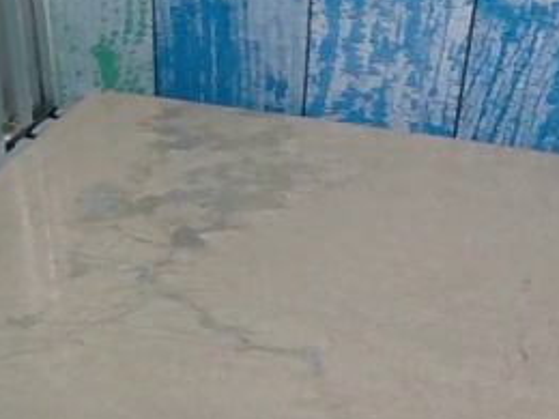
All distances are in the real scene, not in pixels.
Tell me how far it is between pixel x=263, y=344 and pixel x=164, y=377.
0.040 metres
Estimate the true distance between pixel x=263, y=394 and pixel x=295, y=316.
0.048 metres
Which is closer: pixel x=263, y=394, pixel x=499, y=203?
Pixel x=263, y=394
